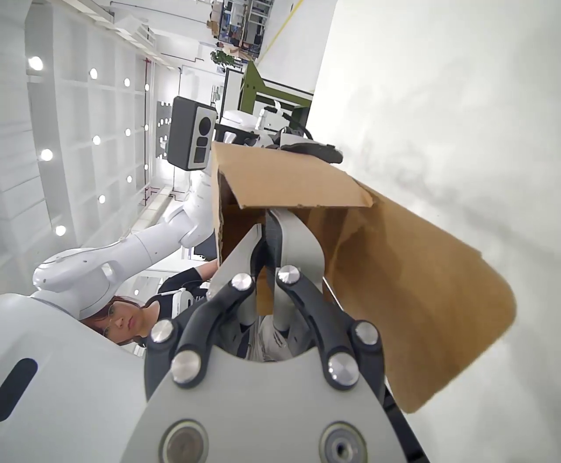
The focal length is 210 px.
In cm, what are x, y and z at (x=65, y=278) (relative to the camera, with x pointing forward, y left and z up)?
(36.8, 39.5, -10.7)

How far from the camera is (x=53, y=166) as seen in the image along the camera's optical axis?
346.8 centimetres

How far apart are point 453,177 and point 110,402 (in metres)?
0.48

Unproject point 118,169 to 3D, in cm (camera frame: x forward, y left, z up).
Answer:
(508.8, 393.1, 130.4)

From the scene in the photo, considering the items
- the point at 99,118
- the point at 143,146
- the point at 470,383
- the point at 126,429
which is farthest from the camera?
the point at 143,146

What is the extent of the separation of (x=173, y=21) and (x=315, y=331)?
567.6 cm

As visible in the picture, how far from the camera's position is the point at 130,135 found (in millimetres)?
5344

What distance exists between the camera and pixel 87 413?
21.9 cm

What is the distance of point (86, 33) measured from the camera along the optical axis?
3.47 metres

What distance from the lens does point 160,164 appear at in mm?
6034

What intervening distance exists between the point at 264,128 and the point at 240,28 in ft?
16.11

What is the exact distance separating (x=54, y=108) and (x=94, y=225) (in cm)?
243.7

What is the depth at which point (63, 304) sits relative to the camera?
0.35 m

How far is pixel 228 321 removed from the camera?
78 millimetres

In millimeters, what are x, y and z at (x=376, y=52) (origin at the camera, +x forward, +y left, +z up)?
(330, -170, 283)

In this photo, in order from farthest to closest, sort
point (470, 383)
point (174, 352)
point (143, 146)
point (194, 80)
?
1. point (143, 146)
2. point (194, 80)
3. point (470, 383)
4. point (174, 352)

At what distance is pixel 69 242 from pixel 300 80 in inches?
198.71

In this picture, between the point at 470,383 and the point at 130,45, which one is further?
the point at 130,45

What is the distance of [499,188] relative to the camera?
16.6 cm

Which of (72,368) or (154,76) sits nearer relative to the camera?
(72,368)

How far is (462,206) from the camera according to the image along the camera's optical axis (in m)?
0.20

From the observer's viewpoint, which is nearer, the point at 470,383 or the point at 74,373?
the point at 470,383

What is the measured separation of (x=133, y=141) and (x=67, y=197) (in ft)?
8.15
